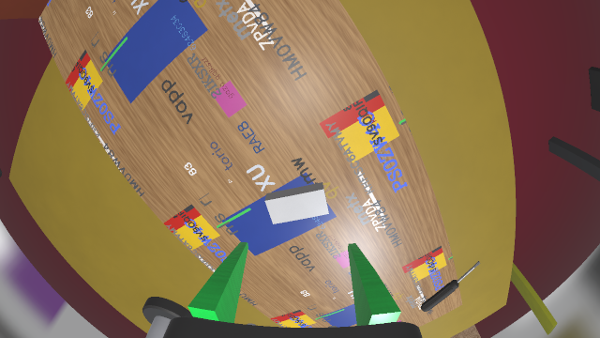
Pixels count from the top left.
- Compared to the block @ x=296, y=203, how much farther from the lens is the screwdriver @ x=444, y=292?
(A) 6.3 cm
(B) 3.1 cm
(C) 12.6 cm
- A
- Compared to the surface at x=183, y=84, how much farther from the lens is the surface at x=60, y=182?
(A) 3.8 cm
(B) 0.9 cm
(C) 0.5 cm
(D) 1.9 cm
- A
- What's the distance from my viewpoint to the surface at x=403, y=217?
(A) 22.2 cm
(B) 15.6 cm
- A
